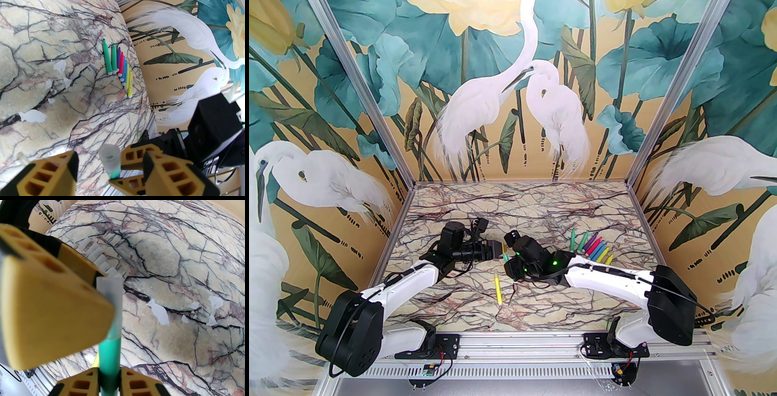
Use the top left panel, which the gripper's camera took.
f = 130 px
Q1. How big is the gap between the gripper tips and the translucent whitish plastic cap located at 110,154, in centimetres?
A1. 1.8 cm.

